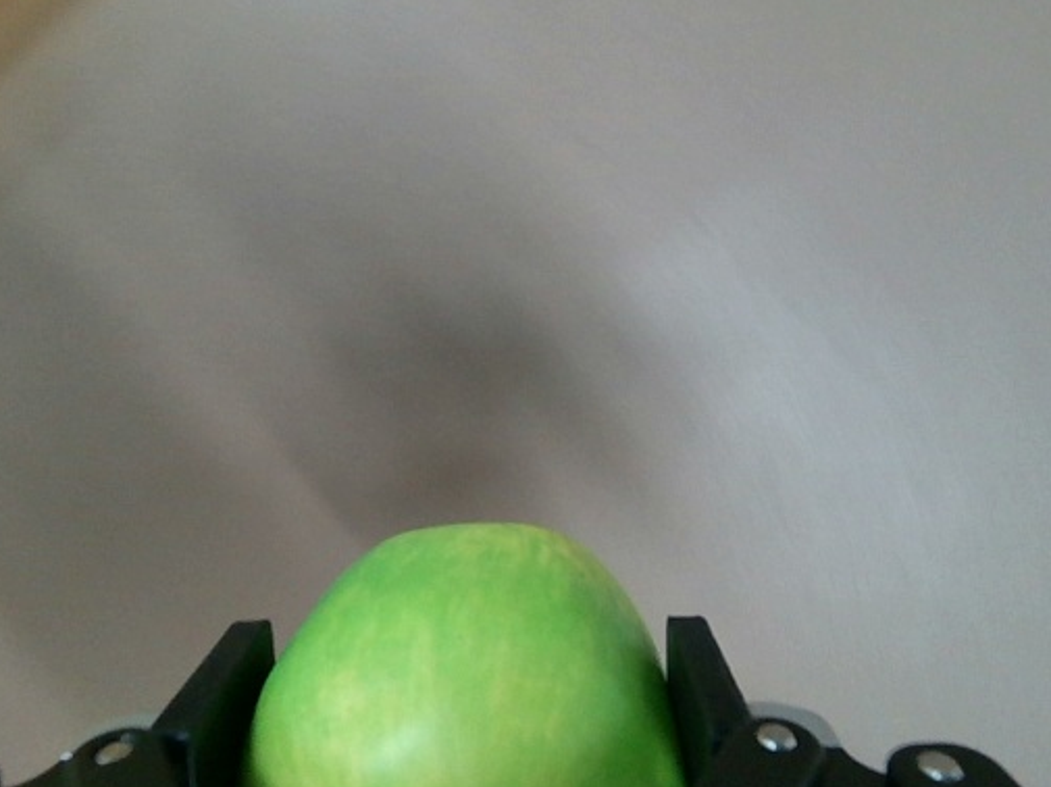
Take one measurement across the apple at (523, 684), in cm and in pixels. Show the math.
Real size ≈ 6.4 cm
Endpoints: (267, 684), (662, 684)
Size in pixels = 662 − 267 = 395 px
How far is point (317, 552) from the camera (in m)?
0.314
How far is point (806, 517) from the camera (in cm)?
28.6
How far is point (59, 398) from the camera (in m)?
0.329
